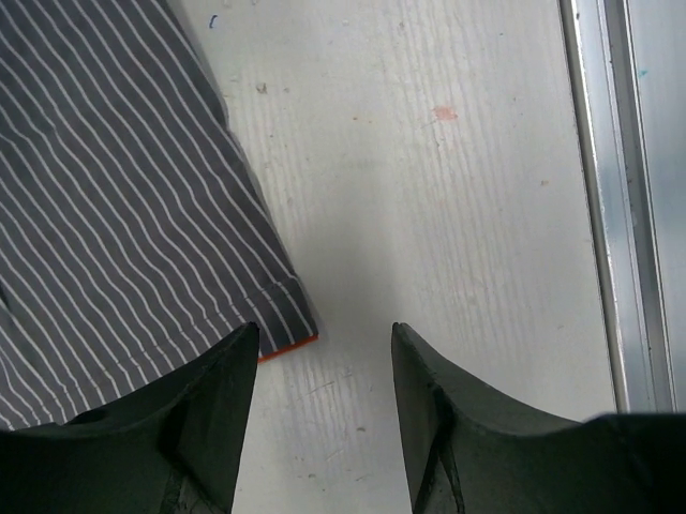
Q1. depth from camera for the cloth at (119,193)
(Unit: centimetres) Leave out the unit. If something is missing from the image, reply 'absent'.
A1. 17.0

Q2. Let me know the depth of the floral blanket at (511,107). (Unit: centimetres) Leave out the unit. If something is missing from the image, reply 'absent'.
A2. absent

